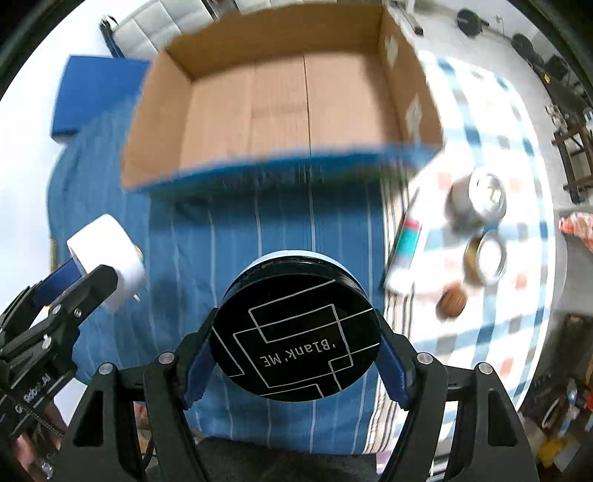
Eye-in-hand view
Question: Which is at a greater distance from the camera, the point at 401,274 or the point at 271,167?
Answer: the point at 401,274

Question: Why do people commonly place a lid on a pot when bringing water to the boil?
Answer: A lid traps heat, so the water boils sooner.

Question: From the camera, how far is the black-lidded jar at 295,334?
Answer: 3.4 inches

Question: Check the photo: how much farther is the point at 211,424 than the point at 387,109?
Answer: 1.6 inches

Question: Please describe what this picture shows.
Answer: A robotic gripper holds a round, black-lidded container above a table covered with striped and checked cloths, on which an open cardboard box, a white roll, metal cans and other small items rest.

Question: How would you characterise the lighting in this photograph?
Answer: Bright and fairly even

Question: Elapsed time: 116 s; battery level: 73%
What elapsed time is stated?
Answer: 116 s

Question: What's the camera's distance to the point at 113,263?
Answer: 3.8 inches

